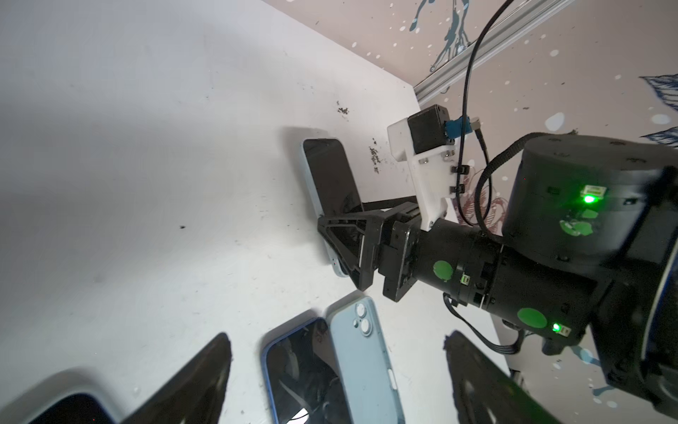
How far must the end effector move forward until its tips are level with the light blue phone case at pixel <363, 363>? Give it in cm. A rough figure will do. about 11 cm
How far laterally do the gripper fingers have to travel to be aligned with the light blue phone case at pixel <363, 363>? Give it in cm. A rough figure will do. 3 cm to the right
